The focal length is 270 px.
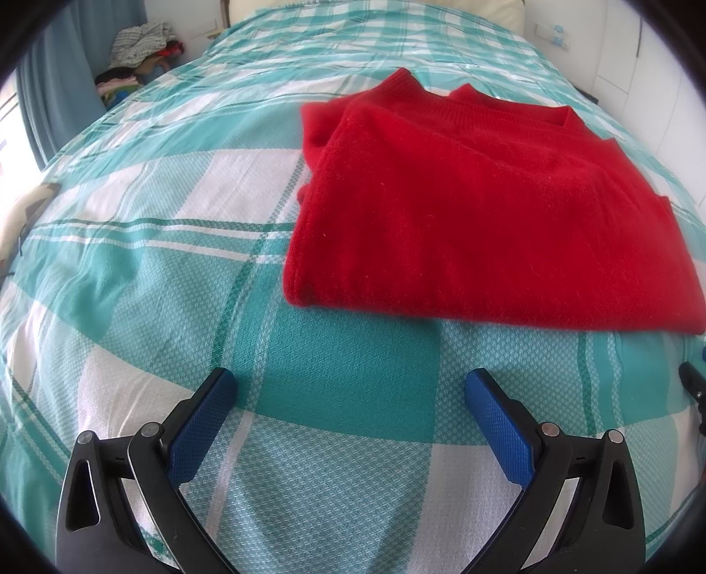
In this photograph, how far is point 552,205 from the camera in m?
0.101

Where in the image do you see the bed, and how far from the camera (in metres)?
(177,274), 0.123 metres

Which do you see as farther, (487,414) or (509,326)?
(509,326)

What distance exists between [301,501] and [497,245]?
12.3 cm

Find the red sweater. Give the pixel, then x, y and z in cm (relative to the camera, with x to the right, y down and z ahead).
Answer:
(486, 212), at (5.9, -3.5, 10.4)

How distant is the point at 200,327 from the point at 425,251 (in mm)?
100

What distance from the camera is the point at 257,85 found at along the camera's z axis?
259 millimetres

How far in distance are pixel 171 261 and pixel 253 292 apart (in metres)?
0.060

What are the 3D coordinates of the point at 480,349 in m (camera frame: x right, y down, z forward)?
(0.052, 0.022, 0.097)

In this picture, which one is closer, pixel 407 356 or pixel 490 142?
pixel 407 356

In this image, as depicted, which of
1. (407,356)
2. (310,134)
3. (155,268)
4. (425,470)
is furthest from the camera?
(310,134)

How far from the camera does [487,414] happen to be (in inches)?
3.02

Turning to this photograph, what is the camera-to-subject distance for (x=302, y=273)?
0.325 feet

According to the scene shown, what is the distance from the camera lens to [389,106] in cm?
16.7

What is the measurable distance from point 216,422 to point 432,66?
1.601ft

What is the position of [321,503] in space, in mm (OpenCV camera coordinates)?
(-9, 70, 71)

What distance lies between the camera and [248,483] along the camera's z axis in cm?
7.4

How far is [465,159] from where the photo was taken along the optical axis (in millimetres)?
114

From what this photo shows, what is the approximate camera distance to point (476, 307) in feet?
0.306
